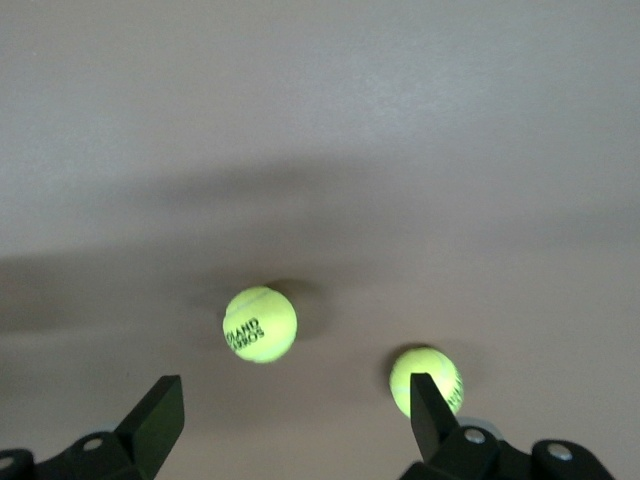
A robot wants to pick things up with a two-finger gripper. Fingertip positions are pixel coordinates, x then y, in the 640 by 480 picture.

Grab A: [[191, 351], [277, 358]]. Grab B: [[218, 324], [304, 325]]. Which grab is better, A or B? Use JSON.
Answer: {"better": "B", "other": "slips"}

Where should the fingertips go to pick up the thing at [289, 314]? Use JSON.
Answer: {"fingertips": [[217, 304], [304, 337]]}

